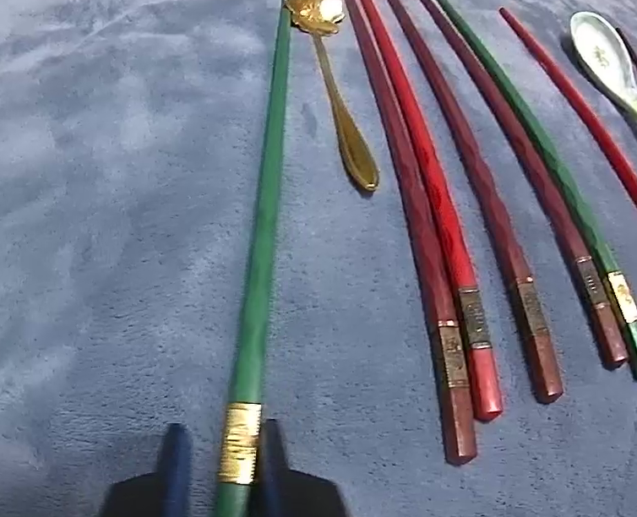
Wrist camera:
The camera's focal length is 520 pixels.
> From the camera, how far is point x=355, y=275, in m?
0.155 m from the camera.
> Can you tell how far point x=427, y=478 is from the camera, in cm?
It's roughly 12.6 cm from the lens.
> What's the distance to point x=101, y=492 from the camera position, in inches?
It's roughly 4.2 in from the lens.
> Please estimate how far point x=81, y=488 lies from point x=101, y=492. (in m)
Approximately 0.005 m.
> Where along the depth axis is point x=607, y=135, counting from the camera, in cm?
Looks like 22.4 cm.
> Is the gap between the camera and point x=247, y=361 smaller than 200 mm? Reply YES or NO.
YES.
